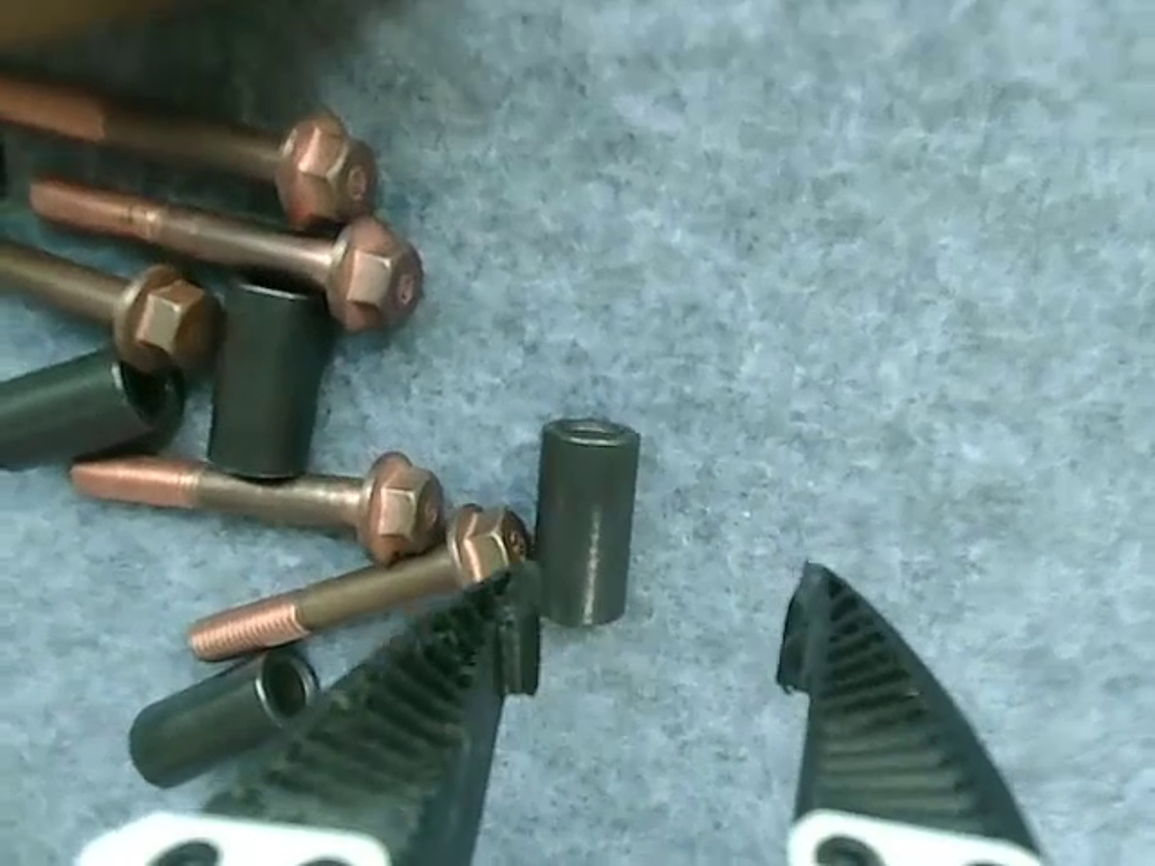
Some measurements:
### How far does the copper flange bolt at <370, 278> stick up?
1.6 cm.

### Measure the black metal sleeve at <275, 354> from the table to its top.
1.6 cm.

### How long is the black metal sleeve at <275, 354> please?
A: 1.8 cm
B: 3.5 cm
B: 3.5 cm

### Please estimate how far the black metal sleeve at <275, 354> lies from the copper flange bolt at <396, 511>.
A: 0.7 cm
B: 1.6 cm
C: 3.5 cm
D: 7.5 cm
C: 3.5 cm

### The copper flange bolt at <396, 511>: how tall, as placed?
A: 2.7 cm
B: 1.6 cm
B: 1.6 cm

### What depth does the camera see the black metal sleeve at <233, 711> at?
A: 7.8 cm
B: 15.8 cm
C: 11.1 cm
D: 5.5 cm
B: 15.8 cm

